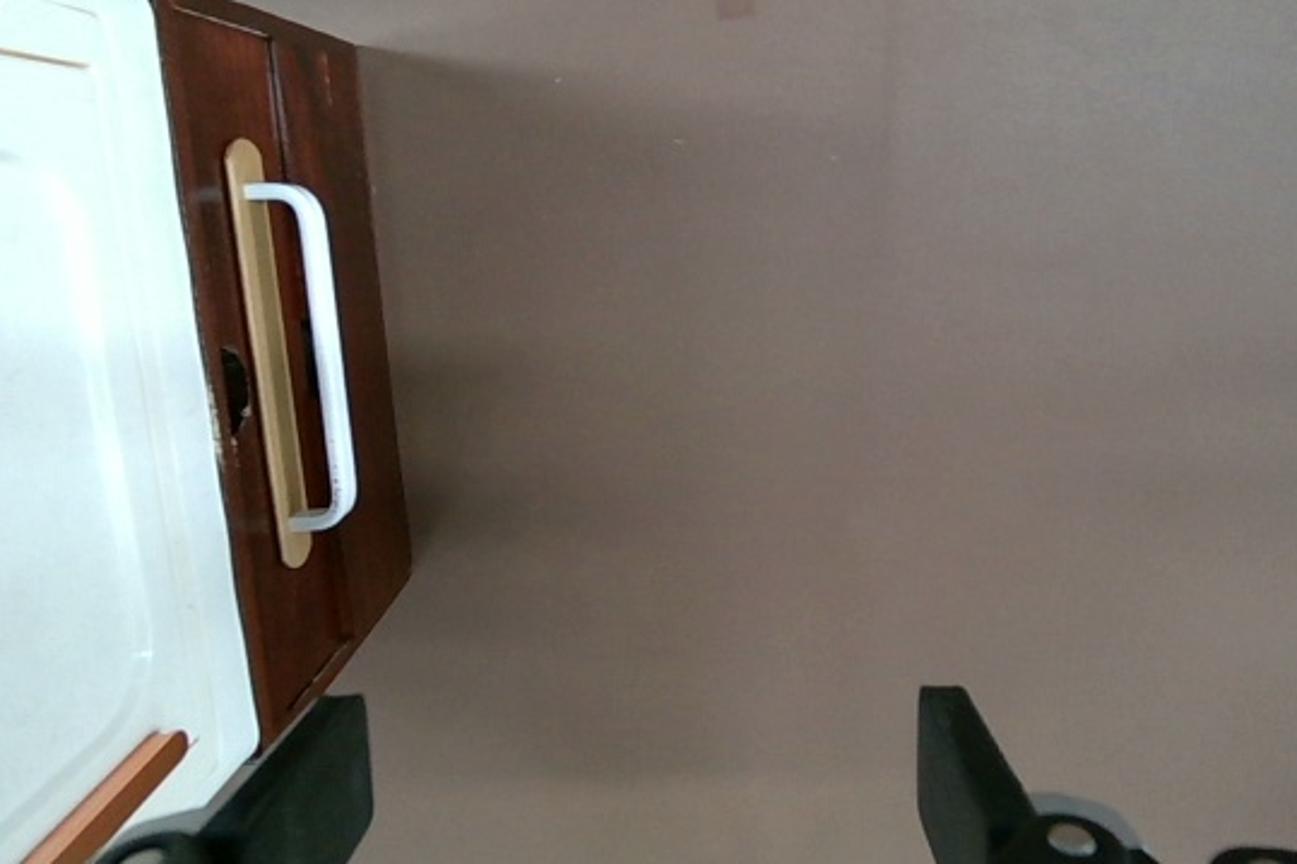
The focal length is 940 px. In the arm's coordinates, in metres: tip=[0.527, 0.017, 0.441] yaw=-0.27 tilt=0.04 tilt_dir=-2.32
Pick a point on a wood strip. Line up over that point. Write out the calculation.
Wood strip: pixel (87, 829)
Spot straight below the gripper: (695, 310)
Gap right in the picture ≈ -0.198 m
Gap up in the picture ≈ -0.132 m
Picture right, in the arm's axes = (cos(yaw), sin(yaw)) = (cos(-0.27), sin(-0.27)) = (0.964, -0.267)
Picture up, in the arm's axes = (-sin(yaw), cos(yaw)) = (0.267, 0.964)
Move = gap right * picture right + gap up * picture up = -0.198 * (0.964, -0.267) + (-0.132) * (0.267, 0.964) = (-0.226, -0.074) m
New position = tip + move = (0.527, 0.017) + (-0.226, -0.074) = (0.301, -0.057) m
Distance to move = sqrt((-0.226)^2 + (-0.074)^2) = 0.238 m
Lined up before moving (within 0.02 m)? 0.238 >= 0.02, so no
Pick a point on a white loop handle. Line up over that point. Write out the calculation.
White loop handle: pixel (306, 205)
Spot straight below the gripper: (695, 310)
Gap right in the picture ≈ -0.173 m
Gap up in the picture ≈ 0.069 m
Picture right, in the arm's axes = (cos(yaw), sin(yaw)) = (cos(-0.27), sin(-0.27)) = (0.964, -0.267)
Picture up, in the arm's axes = (-sin(yaw), cos(yaw)) = (0.267, 0.964)
Move = gap right * picture right + gap up * picture up = -0.173 * (0.964, -0.267) + 0.069 * (0.267, 0.964) = (-0.148, 0.113) m
New position = tip + move = (0.527, 0.017) + (-0.148, 0.113) = (0.379, 0.130) m
Distance to move = sqrt((-0.148)^2 + 0.113^2) = 0.186 m
Lined up before moving (within 0.02 m)? 0.186 >= 0.02, so no
